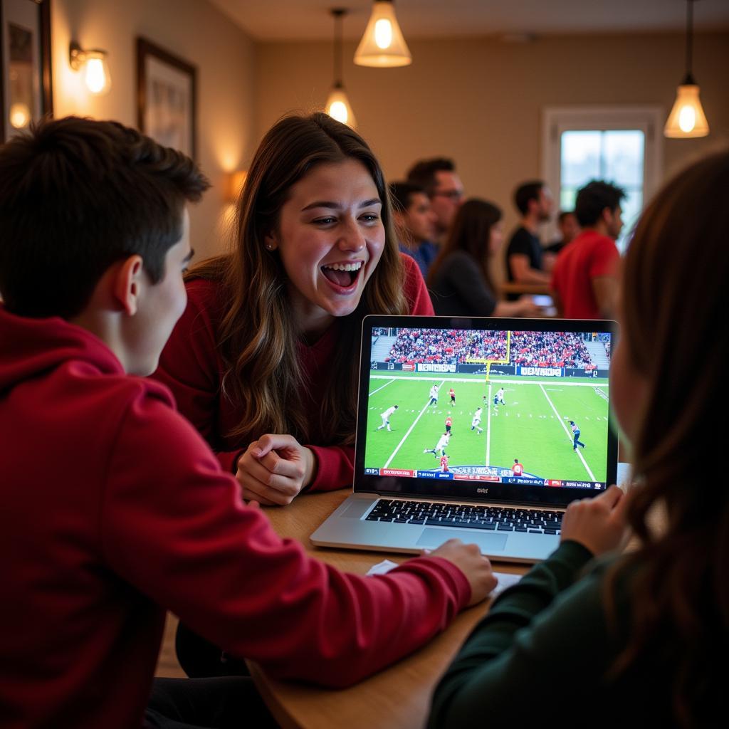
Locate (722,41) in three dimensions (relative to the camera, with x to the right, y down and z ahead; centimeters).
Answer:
(285, -257, 670)

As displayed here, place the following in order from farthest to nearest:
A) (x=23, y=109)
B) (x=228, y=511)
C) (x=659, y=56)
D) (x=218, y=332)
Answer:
(x=659, y=56)
(x=23, y=109)
(x=218, y=332)
(x=228, y=511)

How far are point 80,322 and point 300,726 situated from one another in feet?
1.51

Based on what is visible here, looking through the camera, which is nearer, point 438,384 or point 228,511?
point 228,511

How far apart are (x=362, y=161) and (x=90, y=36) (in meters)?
3.28

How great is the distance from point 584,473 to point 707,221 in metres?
0.73

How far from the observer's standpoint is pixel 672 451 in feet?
1.89

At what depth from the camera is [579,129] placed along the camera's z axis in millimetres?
6957

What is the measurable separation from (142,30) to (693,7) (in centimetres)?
386

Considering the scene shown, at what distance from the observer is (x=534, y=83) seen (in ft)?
22.8

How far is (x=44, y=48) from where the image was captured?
12.4 feet

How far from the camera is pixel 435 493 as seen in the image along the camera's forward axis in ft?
4.24

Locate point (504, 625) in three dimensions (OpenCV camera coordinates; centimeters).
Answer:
(13, 24, 77)

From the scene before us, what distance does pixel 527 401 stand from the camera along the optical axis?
1273mm

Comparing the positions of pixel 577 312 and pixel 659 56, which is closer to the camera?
pixel 577 312

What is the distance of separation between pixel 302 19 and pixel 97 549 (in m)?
6.30

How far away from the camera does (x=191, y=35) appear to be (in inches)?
222

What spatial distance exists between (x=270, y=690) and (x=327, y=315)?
0.96m

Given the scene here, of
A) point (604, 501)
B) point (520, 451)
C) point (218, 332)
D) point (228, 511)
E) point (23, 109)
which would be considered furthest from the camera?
point (23, 109)

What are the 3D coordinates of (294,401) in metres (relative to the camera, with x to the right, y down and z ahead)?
(-0.13, 0.07, 1.56)

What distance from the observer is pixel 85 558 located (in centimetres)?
77

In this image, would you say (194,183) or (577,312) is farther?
(577,312)

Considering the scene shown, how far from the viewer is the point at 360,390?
1343 mm
